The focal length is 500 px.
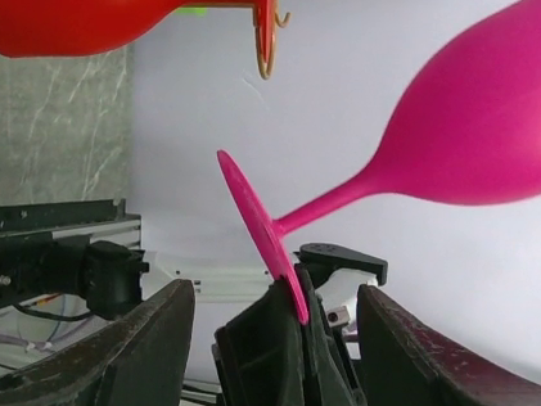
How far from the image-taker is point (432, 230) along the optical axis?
87.7cm

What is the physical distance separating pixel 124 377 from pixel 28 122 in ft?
2.010

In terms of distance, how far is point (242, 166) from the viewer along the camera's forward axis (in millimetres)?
904

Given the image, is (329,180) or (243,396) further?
(329,180)

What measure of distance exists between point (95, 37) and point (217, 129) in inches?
23.91

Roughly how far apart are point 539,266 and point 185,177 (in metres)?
0.645

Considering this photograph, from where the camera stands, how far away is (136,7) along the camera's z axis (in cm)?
29.5

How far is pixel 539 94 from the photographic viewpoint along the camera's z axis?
18.2 cm

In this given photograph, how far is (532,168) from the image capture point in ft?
0.623

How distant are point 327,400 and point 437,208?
2.303 feet

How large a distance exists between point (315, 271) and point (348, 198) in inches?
15.85

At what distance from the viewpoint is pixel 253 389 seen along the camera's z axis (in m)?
0.248

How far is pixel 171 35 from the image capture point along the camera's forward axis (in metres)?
0.915

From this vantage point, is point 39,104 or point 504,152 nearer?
point 504,152

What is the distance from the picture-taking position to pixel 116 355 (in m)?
0.083

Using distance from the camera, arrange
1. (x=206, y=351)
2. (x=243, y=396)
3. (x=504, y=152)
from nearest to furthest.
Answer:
(x=504, y=152), (x=243, y=396), (x=206, y=351)

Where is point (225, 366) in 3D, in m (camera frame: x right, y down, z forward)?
(-0.024, 0.086, 0.261)

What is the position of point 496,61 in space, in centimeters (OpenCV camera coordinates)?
(8.5, -5.3, 18.9)

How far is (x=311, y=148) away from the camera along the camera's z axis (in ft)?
2.894

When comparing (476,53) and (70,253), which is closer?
(476,53)

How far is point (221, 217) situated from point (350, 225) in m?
0.232

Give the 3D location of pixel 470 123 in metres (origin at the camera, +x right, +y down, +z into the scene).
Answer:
(0.075, -0.030, 0.188)

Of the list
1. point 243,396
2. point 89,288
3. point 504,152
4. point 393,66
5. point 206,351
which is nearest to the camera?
point 504,152
